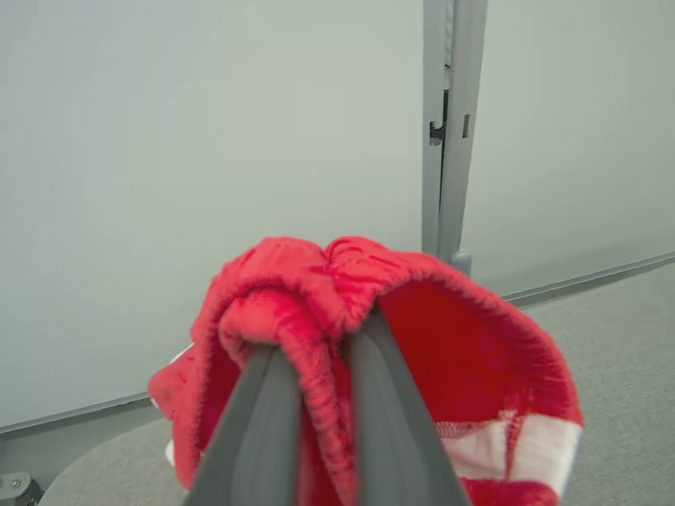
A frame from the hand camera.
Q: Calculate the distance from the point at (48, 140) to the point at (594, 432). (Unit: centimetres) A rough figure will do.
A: 63 centimetres
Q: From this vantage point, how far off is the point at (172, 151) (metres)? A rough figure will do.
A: About 0.43 metres.
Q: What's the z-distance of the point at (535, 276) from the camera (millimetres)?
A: 726 millimetres.
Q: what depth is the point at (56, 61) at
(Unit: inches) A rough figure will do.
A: The camera is 13 inches from the point at (56, 61).
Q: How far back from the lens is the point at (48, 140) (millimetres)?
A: Estimated at 386 millimetres.
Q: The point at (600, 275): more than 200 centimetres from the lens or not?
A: nope
